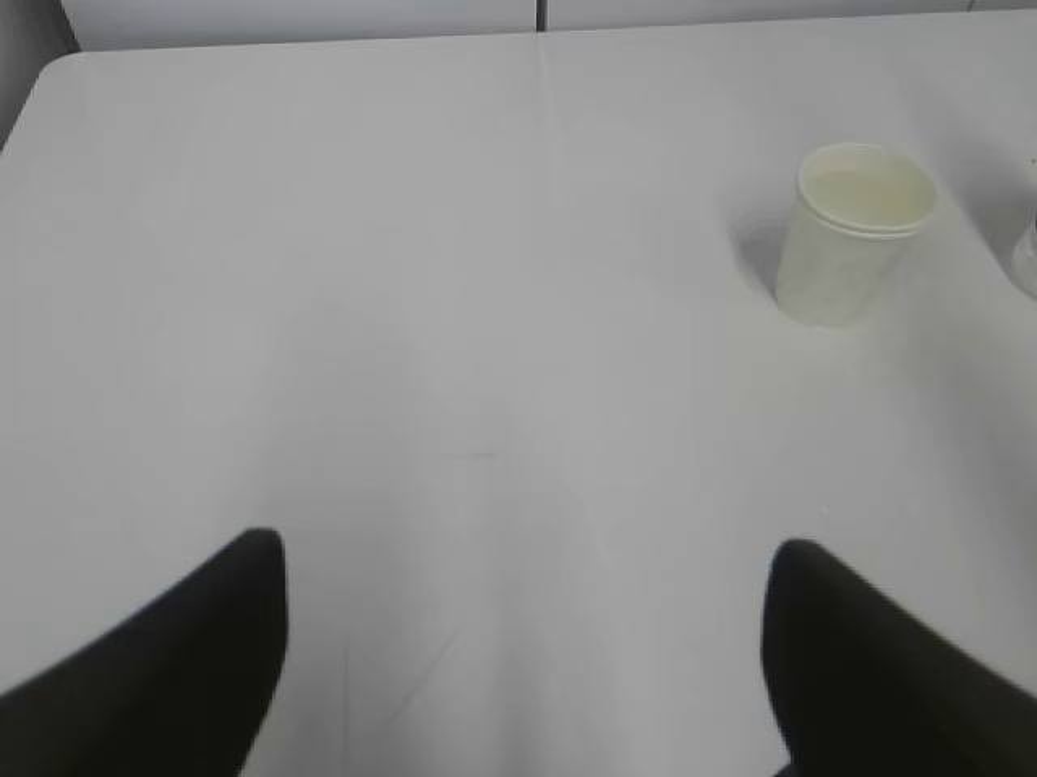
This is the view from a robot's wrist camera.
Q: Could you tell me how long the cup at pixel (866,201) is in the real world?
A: Approximately 96 mm.
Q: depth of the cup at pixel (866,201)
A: Estimated at 406 mm.
